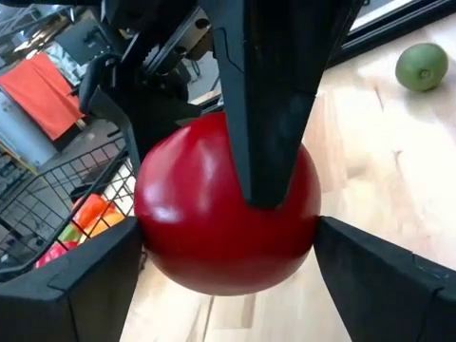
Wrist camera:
How far away from the fingertips is the tomato located at <227, 246>? Use a full sentence.
The tomato located at <227, 246> lies roughly 0.8 inches from the fingertips.
can u tell if the fruit located at <421, 69> is left or right of gripper
Use a full sentence.
To bring the tool in line with the fruit located at <421, 69>, nudge it right.
How far ahead of the fingertips is the fruit located at <421, 69>, measured along the gripper's pointing direction? Use a full sentence.
The along-axis distance from the fingertips to the fruit located at <421, 69> works out to 9.7 inches.
